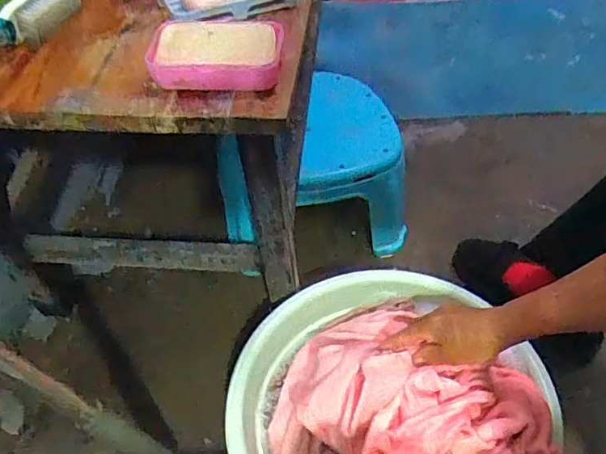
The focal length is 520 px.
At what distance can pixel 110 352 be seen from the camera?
0.771 meters

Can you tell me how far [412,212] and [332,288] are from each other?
0.426m

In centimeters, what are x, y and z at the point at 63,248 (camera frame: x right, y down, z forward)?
(-31.5, 3.0, 70.1)

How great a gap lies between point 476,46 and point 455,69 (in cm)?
8.7

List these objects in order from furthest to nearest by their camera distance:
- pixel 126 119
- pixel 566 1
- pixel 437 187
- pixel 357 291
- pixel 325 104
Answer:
pixel 566 1, pixel 437 187, pixel 325 104, pixel 357 291, pixel 126 119

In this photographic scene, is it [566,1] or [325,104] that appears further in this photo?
[566,1]

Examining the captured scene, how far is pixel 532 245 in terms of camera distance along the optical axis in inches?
25.73

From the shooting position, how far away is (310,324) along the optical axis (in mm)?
689

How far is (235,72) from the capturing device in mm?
433

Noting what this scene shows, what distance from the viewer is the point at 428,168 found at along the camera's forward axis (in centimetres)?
105.6

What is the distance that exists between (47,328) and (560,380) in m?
0.769

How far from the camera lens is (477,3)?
51.65 inches

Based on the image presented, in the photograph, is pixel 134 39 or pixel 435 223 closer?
pixel 134 39

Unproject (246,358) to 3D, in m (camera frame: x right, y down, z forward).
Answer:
(-0.068, 0.159, 0.621)

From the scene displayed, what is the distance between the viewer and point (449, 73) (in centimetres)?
122.3

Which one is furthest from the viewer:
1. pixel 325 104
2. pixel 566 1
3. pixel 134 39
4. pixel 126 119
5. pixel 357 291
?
pixel 566 1

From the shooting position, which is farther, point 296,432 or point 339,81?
point 339,81

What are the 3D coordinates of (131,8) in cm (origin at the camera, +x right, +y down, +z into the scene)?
(-16.9, -21.5, 54.6)

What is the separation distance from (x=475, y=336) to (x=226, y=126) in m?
0.314

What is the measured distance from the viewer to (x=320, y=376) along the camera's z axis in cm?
56.4

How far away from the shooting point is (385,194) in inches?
32.02

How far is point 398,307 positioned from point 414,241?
1.322 feet

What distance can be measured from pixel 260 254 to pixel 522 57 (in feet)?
2.993
